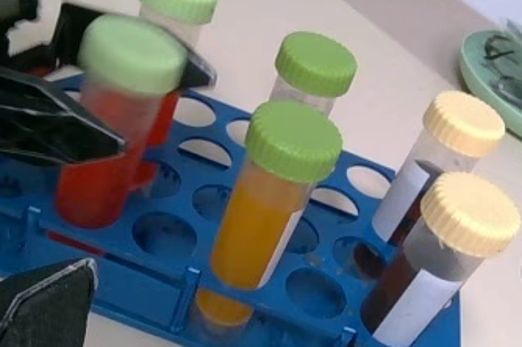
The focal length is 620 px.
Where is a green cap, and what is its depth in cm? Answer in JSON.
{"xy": [294, 139], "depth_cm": 21.5}
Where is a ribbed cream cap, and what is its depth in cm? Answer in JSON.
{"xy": [474, 218], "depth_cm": 21.5}
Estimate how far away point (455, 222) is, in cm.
21.4
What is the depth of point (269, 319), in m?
0.291
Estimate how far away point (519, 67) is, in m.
0.522
